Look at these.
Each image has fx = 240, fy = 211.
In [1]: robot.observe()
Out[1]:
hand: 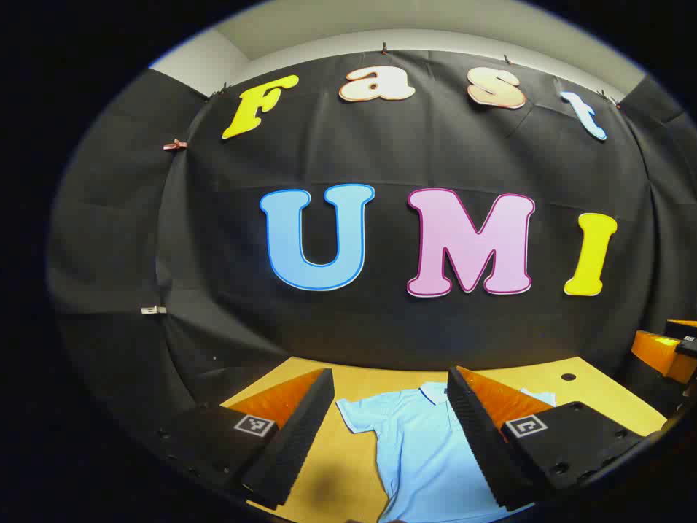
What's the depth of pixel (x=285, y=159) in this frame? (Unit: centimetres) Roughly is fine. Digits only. 63
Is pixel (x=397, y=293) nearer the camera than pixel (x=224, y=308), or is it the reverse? pixel (x=397, y=293)
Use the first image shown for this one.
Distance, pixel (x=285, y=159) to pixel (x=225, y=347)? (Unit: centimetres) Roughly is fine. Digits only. 73
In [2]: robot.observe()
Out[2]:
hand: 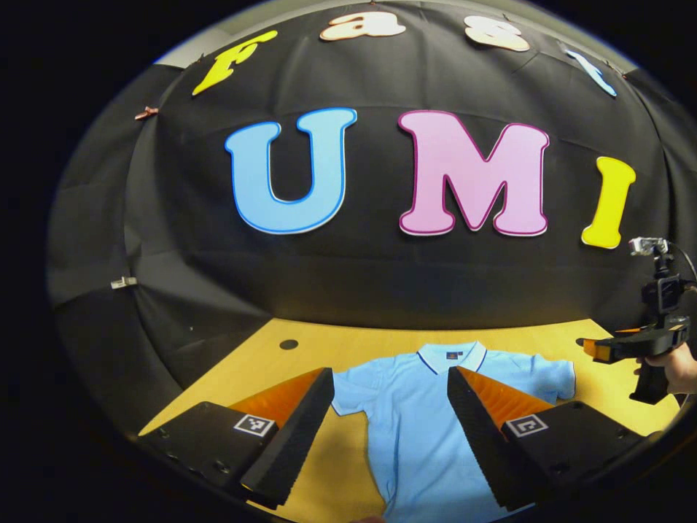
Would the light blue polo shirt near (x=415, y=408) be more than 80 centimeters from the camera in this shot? nope
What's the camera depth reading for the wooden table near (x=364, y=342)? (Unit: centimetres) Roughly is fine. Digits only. 58
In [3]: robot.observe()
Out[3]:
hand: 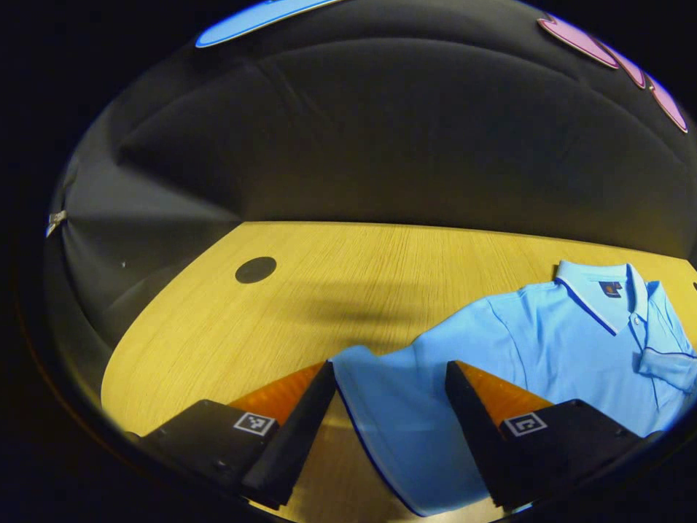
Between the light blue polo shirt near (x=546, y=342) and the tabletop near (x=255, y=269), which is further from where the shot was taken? tabletop
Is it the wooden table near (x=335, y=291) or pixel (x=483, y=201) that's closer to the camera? wooden table near (x=335, y=291)
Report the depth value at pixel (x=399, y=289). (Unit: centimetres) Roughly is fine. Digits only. 19
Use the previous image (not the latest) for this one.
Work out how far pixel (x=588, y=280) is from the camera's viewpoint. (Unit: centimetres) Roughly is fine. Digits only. 40
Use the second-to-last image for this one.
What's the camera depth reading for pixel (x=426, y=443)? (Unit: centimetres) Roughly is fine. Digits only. 24
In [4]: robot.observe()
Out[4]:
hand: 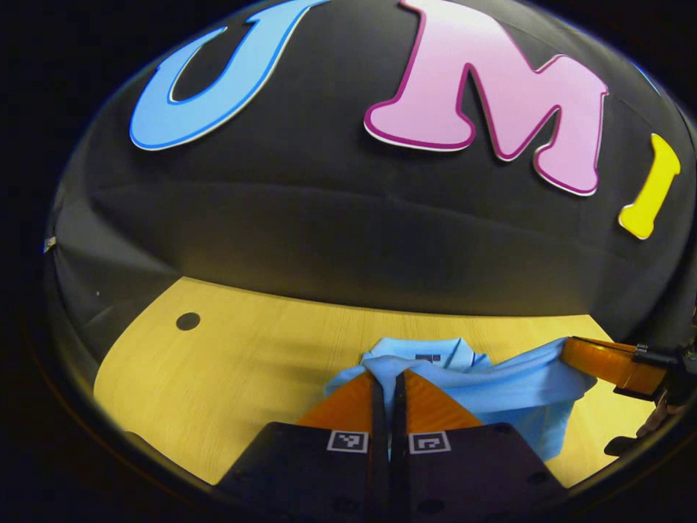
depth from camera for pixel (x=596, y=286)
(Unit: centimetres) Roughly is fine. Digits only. 29
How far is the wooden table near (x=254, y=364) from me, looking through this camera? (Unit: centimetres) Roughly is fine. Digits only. 29
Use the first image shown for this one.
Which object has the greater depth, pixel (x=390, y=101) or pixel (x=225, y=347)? pixel (x=225, y=347)
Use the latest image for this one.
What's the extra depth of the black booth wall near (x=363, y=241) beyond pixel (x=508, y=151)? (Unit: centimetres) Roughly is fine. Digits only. 11
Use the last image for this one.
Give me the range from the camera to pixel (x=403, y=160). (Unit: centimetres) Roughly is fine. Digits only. 22
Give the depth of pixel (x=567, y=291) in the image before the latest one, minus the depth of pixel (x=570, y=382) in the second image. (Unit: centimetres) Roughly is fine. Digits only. -8
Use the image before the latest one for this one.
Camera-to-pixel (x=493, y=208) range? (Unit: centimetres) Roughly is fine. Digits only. 23
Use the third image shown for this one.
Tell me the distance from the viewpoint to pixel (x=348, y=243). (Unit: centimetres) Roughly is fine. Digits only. 26
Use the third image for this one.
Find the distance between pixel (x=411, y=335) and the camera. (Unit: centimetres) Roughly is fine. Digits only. 15
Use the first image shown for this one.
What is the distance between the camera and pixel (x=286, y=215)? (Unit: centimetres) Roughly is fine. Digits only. 63
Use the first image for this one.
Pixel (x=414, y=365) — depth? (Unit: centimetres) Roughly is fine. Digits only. 66
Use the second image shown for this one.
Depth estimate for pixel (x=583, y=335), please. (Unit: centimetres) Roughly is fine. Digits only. 38
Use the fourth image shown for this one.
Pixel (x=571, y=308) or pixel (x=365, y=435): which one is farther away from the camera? pixel (x=571, y=308)
